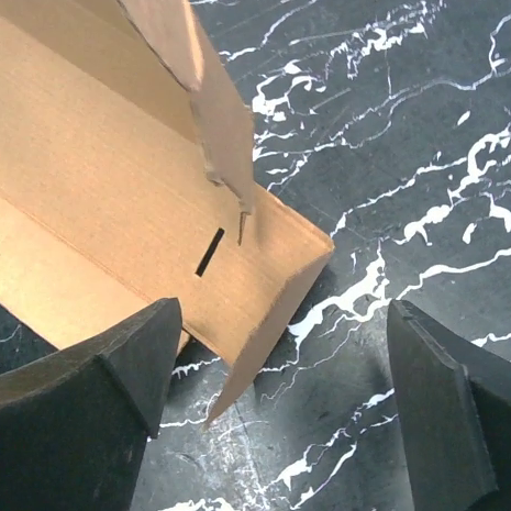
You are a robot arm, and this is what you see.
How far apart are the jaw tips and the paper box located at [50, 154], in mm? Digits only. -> 187
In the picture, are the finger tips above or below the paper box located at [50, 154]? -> below
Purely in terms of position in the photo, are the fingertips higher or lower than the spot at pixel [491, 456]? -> higher
